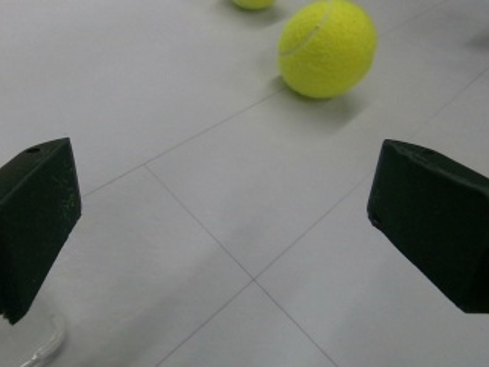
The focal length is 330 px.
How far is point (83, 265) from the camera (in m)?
0.153
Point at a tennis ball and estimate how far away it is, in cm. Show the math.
Location: (327, 40)
Endpoints: (278, 48), (375, 48)
Size in the image = 375 - 278 = 97 px
True size ≈ 6.2 cm
Depth = focal length · true size / size in the image = 330 · 6.2 / 97 = 21.1 cm
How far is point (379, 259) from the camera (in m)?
0.173
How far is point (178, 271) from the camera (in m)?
0.156
